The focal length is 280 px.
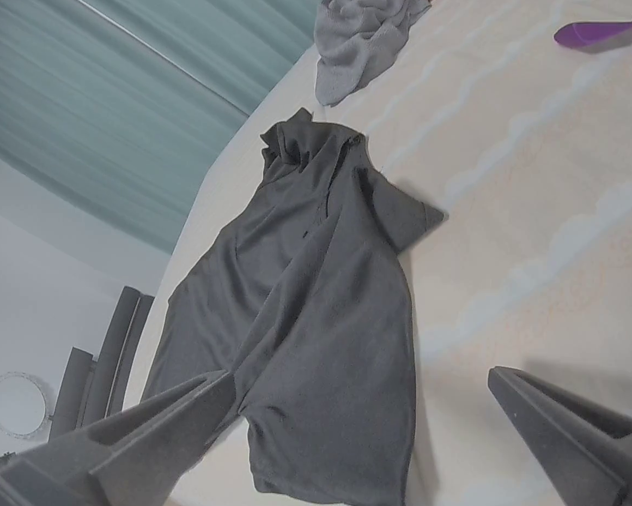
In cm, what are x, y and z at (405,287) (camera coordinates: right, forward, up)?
(5.2, 16.0, -2.0)

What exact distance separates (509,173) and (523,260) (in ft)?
0.180

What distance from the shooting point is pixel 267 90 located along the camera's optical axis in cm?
151.4

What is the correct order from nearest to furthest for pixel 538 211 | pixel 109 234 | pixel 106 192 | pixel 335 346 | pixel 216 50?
pixel 538 211, pixel 335 346, pixel 216 50, pixel 106 192, pixel 109 234

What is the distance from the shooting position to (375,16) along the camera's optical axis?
302 millimetres

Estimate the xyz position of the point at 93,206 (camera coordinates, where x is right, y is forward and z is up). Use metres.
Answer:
(-1.959, 2.143, 0.373)

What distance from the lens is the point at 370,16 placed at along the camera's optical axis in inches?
11.75

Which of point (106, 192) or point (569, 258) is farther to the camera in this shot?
point (106, 192)

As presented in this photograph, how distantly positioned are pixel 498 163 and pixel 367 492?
0.194 meters

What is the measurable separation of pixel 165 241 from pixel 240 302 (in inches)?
100.11

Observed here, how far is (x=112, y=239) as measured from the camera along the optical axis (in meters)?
2.276

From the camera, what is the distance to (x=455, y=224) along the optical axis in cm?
15.1

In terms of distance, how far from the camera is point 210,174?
4.637ft

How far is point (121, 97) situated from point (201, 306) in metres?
1.825

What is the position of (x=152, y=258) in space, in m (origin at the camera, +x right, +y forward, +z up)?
(-1.534, 2.491, -0.067)

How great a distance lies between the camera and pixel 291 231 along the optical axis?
1.023 ft

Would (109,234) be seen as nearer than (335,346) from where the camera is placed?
No

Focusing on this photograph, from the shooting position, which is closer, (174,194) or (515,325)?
(515,325)

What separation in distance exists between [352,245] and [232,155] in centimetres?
99.1

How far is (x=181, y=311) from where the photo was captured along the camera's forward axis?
0.537 metres

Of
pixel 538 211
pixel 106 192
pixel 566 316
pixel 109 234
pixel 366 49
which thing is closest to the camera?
pixel 566 316

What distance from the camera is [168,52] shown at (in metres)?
1.304

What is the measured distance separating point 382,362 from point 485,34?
29.8cm
